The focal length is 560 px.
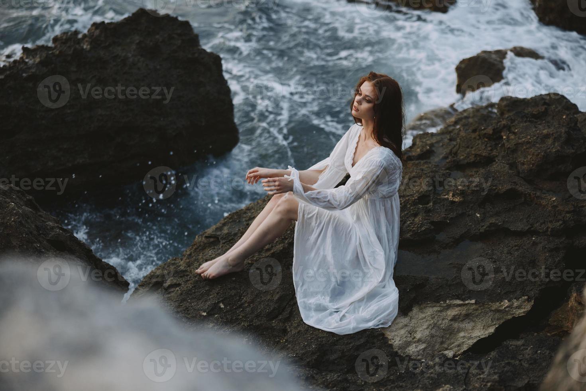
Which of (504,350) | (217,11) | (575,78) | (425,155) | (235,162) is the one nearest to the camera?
(504,350)

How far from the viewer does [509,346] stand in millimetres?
3459

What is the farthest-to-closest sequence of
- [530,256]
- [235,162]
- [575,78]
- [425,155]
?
[575,78]
[235,162]
[425,155]
[530,256]

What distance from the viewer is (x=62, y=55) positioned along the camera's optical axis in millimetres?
6164

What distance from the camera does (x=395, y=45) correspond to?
11.0 meters

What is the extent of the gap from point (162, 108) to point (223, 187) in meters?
1.31

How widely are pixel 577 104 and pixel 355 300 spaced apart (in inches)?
259

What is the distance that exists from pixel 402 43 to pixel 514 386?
889cm

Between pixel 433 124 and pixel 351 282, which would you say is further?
pixel 433 124

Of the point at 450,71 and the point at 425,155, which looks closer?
the point at 425,155

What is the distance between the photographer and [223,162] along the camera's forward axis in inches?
299

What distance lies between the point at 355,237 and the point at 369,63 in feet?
23.1

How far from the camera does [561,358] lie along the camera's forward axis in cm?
277

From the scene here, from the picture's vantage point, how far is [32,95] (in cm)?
605

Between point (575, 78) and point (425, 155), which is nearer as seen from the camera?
point (425, 155)

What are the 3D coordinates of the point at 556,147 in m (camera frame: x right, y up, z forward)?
(2.24, 0.41, 4.76)

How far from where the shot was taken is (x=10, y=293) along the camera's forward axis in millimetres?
3553

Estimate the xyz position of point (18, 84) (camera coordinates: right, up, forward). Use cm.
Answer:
(-295, 119, 600)

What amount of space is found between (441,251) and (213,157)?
13.2ft

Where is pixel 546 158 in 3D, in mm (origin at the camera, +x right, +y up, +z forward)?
(2153, 316, 4746)

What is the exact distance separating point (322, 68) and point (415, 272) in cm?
678

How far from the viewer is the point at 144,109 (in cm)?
642

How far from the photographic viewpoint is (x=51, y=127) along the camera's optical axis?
242 inches
